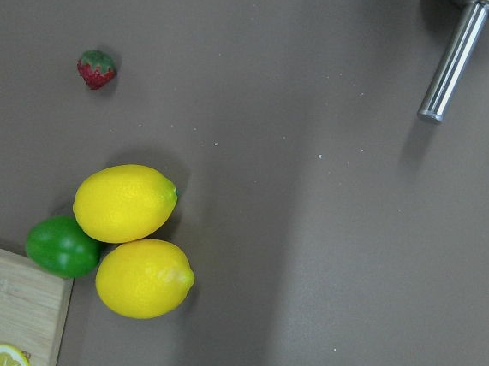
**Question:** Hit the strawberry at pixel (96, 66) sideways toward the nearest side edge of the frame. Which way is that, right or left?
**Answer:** left

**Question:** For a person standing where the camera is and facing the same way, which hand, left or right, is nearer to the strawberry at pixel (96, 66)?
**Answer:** left

